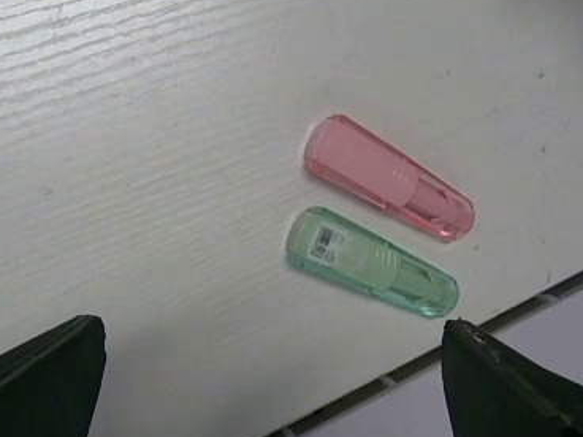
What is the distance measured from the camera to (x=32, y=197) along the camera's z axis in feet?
0.776

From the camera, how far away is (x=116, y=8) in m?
0.242

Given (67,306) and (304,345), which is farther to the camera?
(304,345)

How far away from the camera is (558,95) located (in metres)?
0.306

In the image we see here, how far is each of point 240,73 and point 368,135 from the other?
59mm

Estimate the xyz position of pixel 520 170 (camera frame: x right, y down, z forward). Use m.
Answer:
(0.111, -0.023, 0.302)

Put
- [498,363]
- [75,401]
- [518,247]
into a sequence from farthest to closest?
[518,247] > [75,401] > [498,363]

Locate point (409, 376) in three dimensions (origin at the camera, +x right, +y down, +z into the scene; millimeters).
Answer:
(56, 75, 292)

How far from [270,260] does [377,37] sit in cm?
10.7

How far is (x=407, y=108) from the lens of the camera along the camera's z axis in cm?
28.2

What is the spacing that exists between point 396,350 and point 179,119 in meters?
0.143

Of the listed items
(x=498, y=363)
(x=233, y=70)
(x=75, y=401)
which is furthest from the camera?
(x=233, y=70)

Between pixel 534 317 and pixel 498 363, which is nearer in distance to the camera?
pixel 498 363

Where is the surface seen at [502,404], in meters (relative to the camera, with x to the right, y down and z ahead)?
(0.036, 0.031, 0.102)

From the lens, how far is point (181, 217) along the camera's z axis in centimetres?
25.4

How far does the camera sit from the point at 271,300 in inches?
10.56

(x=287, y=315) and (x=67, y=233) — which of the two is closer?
(x=67, y=233)

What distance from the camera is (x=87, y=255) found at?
0.244 metres

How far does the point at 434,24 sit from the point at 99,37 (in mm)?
144

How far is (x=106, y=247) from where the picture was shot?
246mm

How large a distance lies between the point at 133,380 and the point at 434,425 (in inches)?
5.71

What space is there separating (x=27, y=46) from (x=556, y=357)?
0.282m

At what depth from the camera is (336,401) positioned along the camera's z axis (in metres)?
0.281
